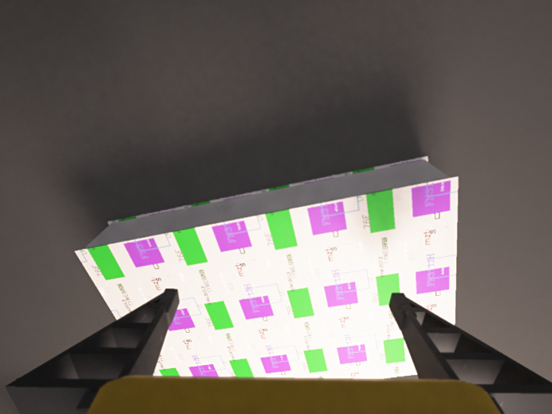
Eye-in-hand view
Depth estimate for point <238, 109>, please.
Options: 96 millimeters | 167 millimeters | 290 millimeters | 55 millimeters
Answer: 167 millimeters
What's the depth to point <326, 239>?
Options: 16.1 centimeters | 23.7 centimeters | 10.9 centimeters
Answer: 16.1 centimeters
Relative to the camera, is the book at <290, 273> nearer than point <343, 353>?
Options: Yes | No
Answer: Yes
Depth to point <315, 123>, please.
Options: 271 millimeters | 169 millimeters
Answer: 169 millimeters
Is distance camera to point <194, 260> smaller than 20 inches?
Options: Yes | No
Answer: Yes
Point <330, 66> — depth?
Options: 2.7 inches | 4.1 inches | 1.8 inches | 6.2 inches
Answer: 6.2 inches
